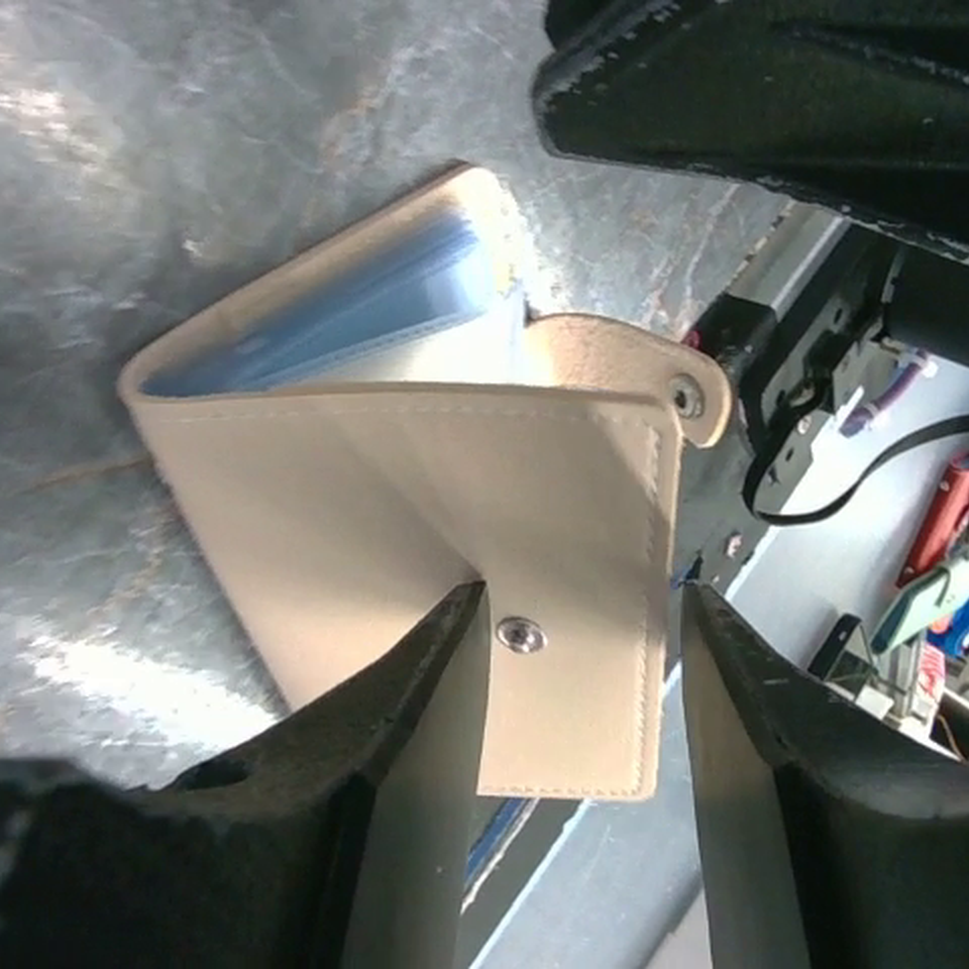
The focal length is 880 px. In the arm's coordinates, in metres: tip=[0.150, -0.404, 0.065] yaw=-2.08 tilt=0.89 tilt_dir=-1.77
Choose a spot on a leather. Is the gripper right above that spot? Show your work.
Leather: pixel (370, 493)
Spot straight below the gripper: (583, 596)
Error right in the picture ≈ -0.022 m
Error up in the picture ≈ 0.022 m
Picture right, in the arm's axes = (cos(yaw), sin(yaw)) = (cos(-2.08), sin(-2.08)) = (-0.487, -0.873)
Picture up, in the arm's axes = (-sin(yaw), cos(yaw)) = (0.873, -0.487)
Move = error right × picture right + error up × picture up = -0.022 × (-0.487, -0.873) + 0.022 × (0.873, -0.487) = (0.030, 0.008) m
Target = tip + move = (0.150, -0.404) + (0.030, 0.008) = (0.180, -0.396) m
Distance to move = √(0.030² + 0.008²) = 0.031 m
Lined up (within 0.02 m)? 0.031 ≥ 0.02, so no
